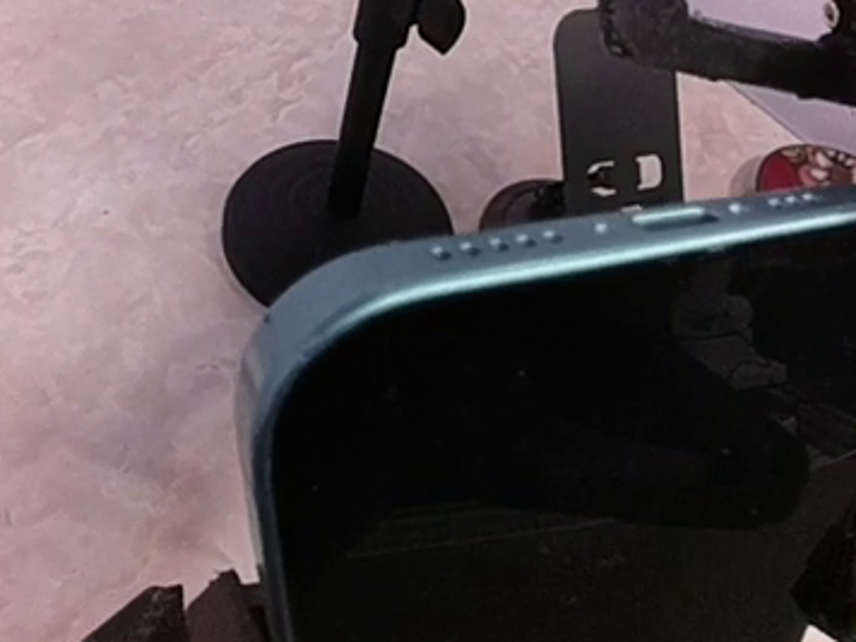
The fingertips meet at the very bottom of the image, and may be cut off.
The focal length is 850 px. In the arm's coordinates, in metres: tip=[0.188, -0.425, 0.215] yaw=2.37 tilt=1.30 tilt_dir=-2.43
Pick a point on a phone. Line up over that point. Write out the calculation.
Phone: at (556, 455)
Going straight down, the gripper lands at: (556, 638)
Error right in the image ≈ -0.011 m
Error up in the image ≈ 0.004 m
Image right, in the arm's axes = (cos(yaw), sin(yaw)) = (cos(2.37), sin(2.37)) = (-0.717, 0.697)
Image up, in the arm's axes = (-sin(yaw), cos(yaw)) = (-0.697, -0.717)
Move = error right × image right + error up × image up = -0.011 × (-0.717, 0.697) + 0.004 × (-0.697, -0.717) = (0.005, -0.011) m
Goal = tip + move = (0.188, -0.425) + (0.005, -0.011) = (0.193, -0.436) m
Length of the move = √(0.005² + (-0.011)²) = 0.012 m
Lined up already (within 0.02 m)? 0.012 < 0.02, so yes
